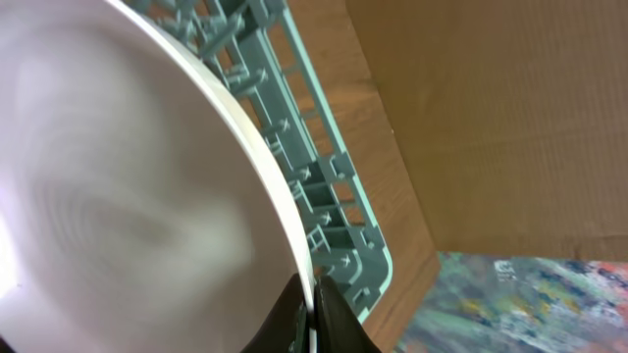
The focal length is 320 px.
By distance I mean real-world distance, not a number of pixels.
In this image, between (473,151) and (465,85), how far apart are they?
109 mm

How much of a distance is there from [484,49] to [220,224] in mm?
494

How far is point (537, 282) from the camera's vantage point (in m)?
0.563

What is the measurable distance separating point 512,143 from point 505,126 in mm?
30

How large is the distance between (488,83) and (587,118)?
0.433 feet

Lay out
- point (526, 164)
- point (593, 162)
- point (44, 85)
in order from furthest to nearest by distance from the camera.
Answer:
point (526, 164), point (593, 162), point (44, 85)

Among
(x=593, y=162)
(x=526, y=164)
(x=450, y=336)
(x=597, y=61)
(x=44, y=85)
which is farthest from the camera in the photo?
(x=450, y=336)

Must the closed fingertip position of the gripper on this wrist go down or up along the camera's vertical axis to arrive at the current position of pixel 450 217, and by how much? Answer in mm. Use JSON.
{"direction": "down", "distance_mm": 45}

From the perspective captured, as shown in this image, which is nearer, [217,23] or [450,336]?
[217,23]

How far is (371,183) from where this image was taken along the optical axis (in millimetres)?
539

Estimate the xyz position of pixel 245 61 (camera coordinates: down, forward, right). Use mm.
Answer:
(-131, 366, -75)

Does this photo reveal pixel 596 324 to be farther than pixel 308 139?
Yes

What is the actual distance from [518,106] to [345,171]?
30.1 centimetres

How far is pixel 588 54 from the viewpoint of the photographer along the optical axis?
15.75 inches

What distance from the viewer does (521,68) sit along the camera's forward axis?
446mm

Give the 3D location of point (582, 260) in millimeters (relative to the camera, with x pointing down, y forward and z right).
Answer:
(134, 495, 426)

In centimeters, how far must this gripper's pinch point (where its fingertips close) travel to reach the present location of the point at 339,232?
31.4

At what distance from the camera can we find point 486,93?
0.485m

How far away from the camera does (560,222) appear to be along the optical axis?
490 mm

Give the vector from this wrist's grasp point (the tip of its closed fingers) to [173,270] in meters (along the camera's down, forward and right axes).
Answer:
(0.005, 0.040, -0.058)

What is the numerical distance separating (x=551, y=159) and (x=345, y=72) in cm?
34.0

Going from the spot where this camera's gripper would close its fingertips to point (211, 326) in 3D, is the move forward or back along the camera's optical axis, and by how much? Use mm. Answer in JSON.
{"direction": "forward", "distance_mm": 38}

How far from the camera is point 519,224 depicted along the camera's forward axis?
0.530 metres

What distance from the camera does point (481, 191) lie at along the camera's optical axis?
54.7cm

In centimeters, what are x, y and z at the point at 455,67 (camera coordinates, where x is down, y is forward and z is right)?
(-17.0, 49.7, 22.7)

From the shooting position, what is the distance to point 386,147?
587 mm

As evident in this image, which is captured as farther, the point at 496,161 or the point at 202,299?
the point at 496,161
